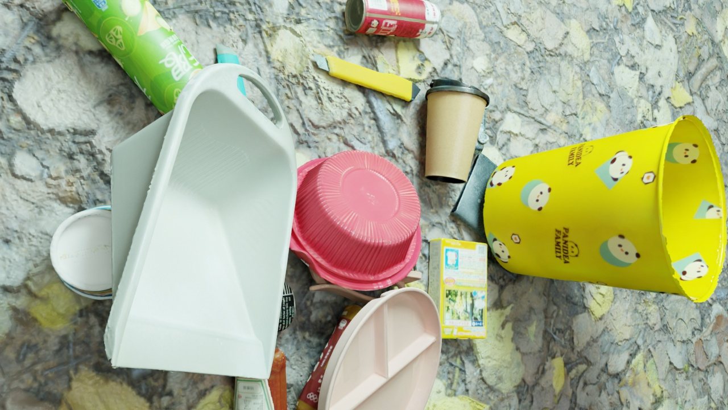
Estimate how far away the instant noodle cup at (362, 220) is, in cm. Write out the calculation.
Edges: (356, 150), (357, 291)
Physical span parallel to the image plane ≈ 17.0 cm
Span in the image = sqrt((357 - 356)^2 + (291 - 150)^2) = 141 px
Focal length ≈ 520 px
Distance = focal length * physical span / span in the image = 520 * 17.0 / 141 = 62.7 cm
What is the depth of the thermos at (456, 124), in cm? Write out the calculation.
Edges: (460, 81), (433, 180)
Physical span parallel to the image plane ≈ 14.8 cm
Span in the image = sqrt((460 - 433)^2 + (180 - 81)^2) = 103 px
Distance = focal length * physical span / span in the image = 520 * 14.8 / 103 = 74.7 cm
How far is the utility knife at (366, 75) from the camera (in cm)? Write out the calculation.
Edges: (314, 58), (418, 93)
Physical span parallel to the image plane ≈ 15.4 cm
Span in the image = sqrt((418 - 314)^2 + (93 - 58)^2) = 110 px
Distance = focal length * physical span / span in the image = 520 * 15.4 / 110 = 72.8 cm
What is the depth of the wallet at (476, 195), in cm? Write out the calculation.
Edges: (480, 153), (468, 226)
Physical span parallel to the image plane ≈ 11.6 cm
Span in the image = sqrt((480 - 468)^2 + (226 - 153)^2) = 74 px
Distance = focal length * physical span / span in the image = 520 * 11.6 / 74 = 81.5 cm
